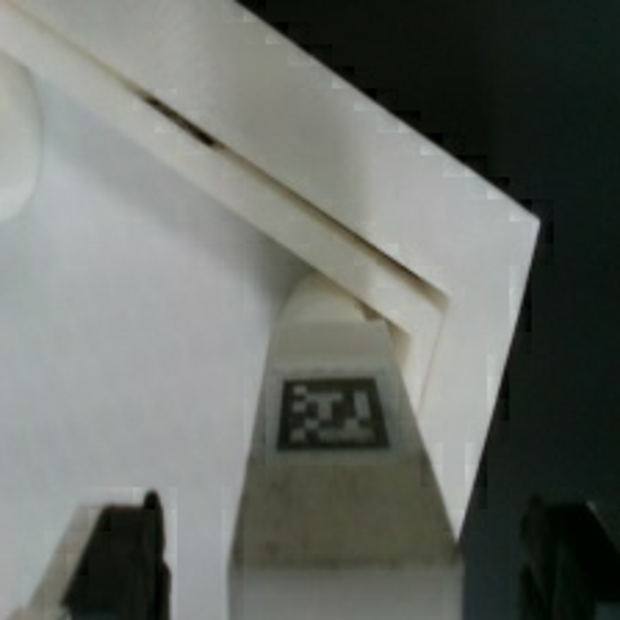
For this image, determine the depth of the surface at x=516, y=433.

about 0.160m

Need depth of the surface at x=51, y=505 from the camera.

about 0.155m

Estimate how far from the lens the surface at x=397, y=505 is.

about 0.067m

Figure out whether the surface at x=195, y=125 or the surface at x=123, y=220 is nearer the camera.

the surface at x=195, y=125

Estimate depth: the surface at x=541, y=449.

about 0.161m

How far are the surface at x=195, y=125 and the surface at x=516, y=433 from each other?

about 0.126m

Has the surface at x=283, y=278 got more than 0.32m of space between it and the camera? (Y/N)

N

